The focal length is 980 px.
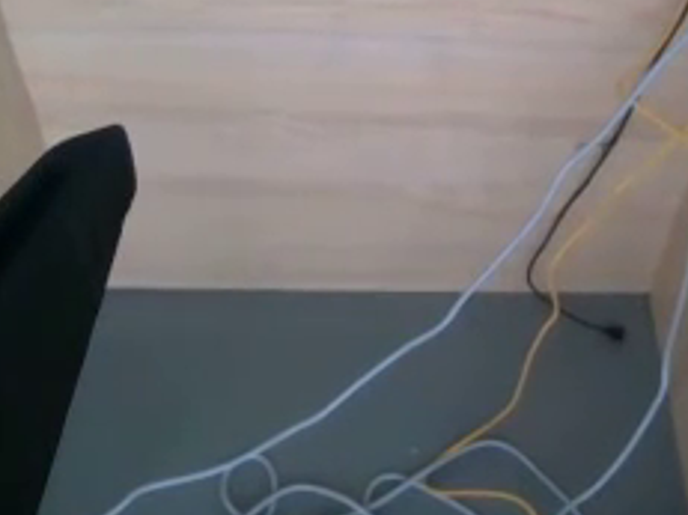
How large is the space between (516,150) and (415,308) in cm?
28.9

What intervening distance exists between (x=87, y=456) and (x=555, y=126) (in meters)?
0.666

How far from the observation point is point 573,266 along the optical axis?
50.99 inches

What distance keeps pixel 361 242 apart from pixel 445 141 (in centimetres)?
20.5

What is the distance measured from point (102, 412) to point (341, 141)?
445 millimetres

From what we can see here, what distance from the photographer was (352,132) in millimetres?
1121

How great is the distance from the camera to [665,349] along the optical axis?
1250 millimetres

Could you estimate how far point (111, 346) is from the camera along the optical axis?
132.1 cm

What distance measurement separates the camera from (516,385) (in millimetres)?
1256

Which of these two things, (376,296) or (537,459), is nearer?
(537,459)

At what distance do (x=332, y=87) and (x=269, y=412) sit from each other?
16.50 inches

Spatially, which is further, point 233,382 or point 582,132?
point 233,382

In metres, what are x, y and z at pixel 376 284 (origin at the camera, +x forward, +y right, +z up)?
(1.341, 0.051, -0.036)

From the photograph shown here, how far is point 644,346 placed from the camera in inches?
50.43

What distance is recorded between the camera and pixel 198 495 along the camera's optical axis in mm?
1200

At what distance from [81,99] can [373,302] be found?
1.505 ft

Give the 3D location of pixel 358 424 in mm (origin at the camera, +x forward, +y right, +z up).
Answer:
(1238, 26, -203)

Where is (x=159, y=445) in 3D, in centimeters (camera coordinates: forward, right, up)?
(123.5, -21.1, -22.2)

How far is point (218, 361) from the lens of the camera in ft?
4.244

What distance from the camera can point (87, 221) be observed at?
11.6cm
